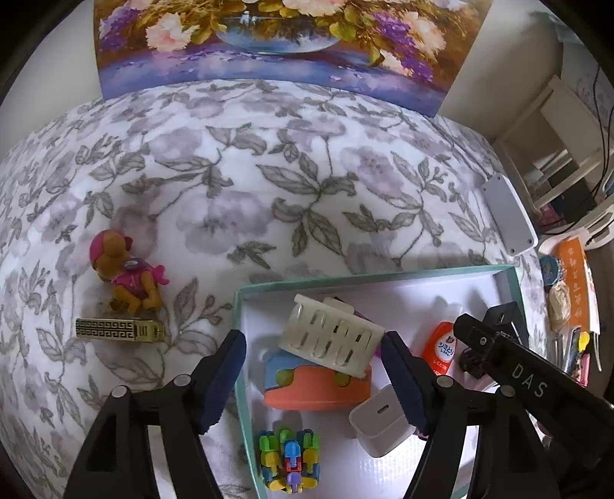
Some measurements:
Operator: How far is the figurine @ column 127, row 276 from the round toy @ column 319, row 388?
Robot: 15.0 cm
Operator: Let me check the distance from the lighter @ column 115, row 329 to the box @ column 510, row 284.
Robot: 38.0 cm
